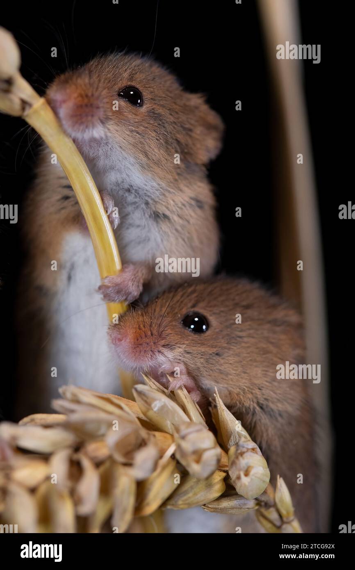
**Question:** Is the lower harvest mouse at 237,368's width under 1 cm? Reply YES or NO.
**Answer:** NO

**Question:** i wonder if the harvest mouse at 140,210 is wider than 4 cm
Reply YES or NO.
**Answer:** NO

